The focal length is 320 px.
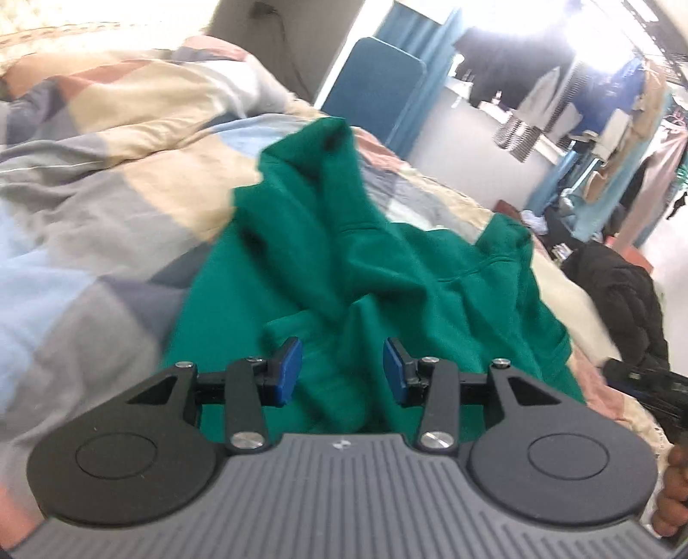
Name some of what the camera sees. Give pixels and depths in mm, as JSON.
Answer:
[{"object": "crumpled green hoodie", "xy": [387, 275], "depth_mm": 273}]

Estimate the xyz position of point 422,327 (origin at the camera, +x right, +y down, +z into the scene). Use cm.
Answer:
(6.0, 4.2, 23.9)

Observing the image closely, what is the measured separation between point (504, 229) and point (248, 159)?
1.432ft

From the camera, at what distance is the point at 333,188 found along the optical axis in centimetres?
35.7

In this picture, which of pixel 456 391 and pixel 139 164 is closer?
pixel 456 391

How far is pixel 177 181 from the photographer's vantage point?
15.20 inches

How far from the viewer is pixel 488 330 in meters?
0.31

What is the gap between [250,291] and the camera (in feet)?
0.89

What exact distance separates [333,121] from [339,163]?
66 mm

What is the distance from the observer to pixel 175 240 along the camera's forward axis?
11.94 inches

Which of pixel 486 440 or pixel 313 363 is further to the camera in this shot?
pixel 313 363

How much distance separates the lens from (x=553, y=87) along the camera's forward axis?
4.341 ft

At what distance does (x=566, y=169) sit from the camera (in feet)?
6.18

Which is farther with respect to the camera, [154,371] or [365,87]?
[365,87]

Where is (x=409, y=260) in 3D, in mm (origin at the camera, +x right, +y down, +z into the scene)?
(66, -11, 320)

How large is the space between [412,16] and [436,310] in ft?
7.73

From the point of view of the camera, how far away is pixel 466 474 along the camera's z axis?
0.161 ft

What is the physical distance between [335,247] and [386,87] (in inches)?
52.18
